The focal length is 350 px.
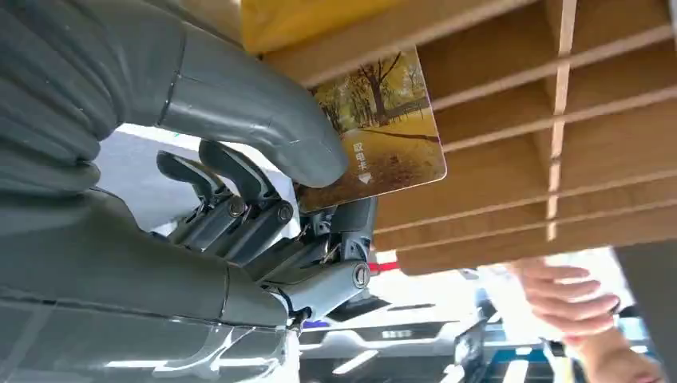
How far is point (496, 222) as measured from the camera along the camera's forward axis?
0.715ft

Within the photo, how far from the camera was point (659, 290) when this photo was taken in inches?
8.92

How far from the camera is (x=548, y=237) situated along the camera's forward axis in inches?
8.84

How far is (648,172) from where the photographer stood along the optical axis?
0.554 feet

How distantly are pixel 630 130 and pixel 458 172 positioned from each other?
0.284 ft

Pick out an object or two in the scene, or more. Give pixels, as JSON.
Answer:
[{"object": "card", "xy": [384, 136]}]

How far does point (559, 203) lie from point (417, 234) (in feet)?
0.285

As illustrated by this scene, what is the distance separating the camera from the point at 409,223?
0.216 metres

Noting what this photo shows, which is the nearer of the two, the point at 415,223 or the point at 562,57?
the point at 562,57

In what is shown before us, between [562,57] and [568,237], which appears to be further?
[568,237]

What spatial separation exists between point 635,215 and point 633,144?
5.8cm

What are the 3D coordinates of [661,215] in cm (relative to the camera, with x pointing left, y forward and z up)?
(-19.0, 20.2, -1.2)

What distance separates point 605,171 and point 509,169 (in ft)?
0.148

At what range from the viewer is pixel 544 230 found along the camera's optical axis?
226mm

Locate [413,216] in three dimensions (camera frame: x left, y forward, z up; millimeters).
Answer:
(-47, 216, -14)

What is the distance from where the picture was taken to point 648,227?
204 millimetres

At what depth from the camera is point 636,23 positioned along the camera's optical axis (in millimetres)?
119

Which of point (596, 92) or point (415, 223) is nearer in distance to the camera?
point (596, 92)
